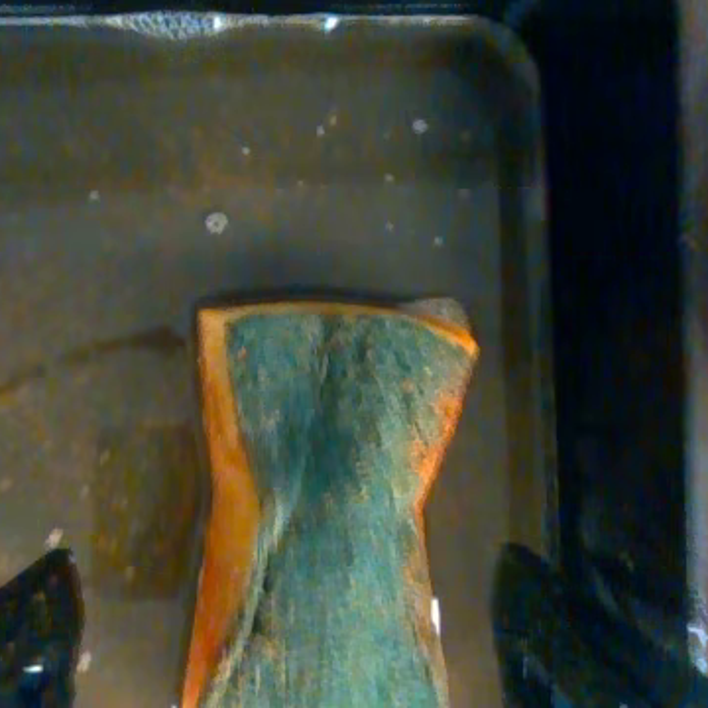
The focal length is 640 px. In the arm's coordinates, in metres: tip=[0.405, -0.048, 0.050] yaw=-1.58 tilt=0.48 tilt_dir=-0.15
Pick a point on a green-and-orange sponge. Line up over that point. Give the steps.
Green-and-orange sponge: at (327, 490)
Going straight down, the gripper lands at: (277, 539)
Offset right in the image ≈ 0.010 m
Offset up in the image ≈ 0.009 m
Image right, in the arm's axes = (cos(yaw), sin(yaw)) = (cos(-1.58), sin(-1.58)) = (-0.009, -1.000)
Image up, in the arm's axes = (-sin(yaw), cos(yaw)) = (1.000, -0.009)
Move = offset right × image right + offset up × image up = 0.010 × (-0.009, -1.000) + 0.009 × (1.000, -0.009) = (0.009, -0.010) m
Goal = tip + move = (0.405, -0.048) + (0.009, -0.010) = (0.414, -0.058) m
Length of the move = √(0.009² + (-0.010)²) = 0.013 m
Already lined up (within 0.02 m)? 0.013 < 0.02, so yes
